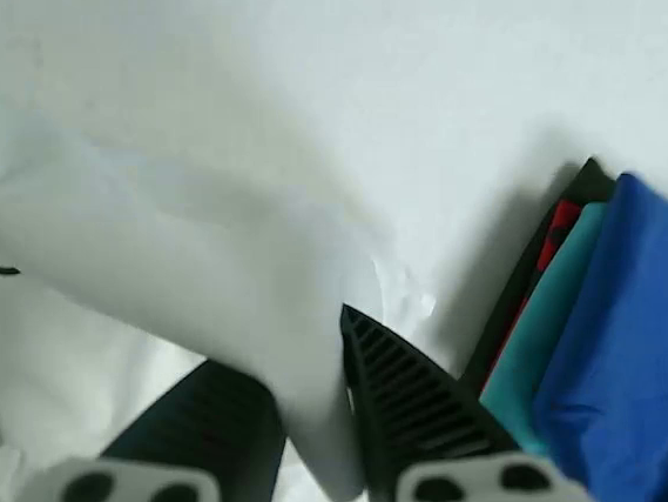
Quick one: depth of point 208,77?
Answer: 260 mm
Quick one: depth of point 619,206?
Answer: 226 mm
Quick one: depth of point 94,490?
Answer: 74 mm
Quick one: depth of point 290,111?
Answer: 265 mm
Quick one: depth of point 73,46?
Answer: 253 mm
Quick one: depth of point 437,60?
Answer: 271 mm
